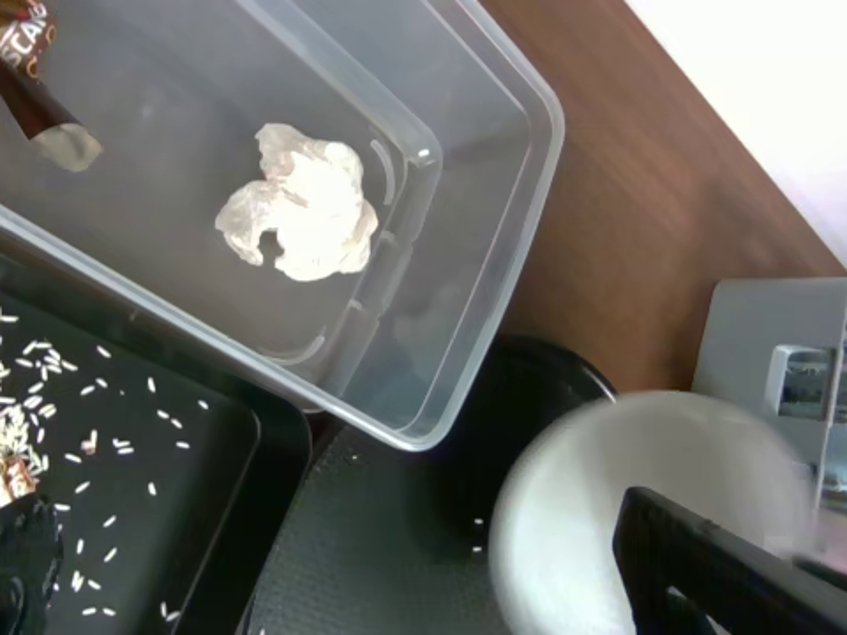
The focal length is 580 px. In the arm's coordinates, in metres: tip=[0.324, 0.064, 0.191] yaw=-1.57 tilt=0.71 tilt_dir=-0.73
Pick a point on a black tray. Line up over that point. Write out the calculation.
Black tray: at (193, 535)
Going straight down, the gripper lands at: (127, 405)
Error right in the image ≈ 0.033 m
Error up in the image ≈ -0.066 m
Image right, in the arm's axes = (cos(yaw), sin(yaw)) = (cos(-1.57), sin(-1.57)) = (0.001, -1.000)
Image up, in the arm's axes = (-sin(yaw), cos(yaw)) = (1.000, 0.001)
Move = error right * image right + error up * image up = 0.033 * (0.001, -1.000) + (-0.066) * (1.000, 0.001) = (-0.066, -0.033) m
Goal = tip + move = (0.324, 0.064) + (-0.066, -0.033) = (0.258, 0.031) m
Distance to move = sqrt((-0.066)^2 + (-0.033)^2) = 0.074 m
Lined up to begin with (within 0.02 m)? 0.074 >= 0.02, so no
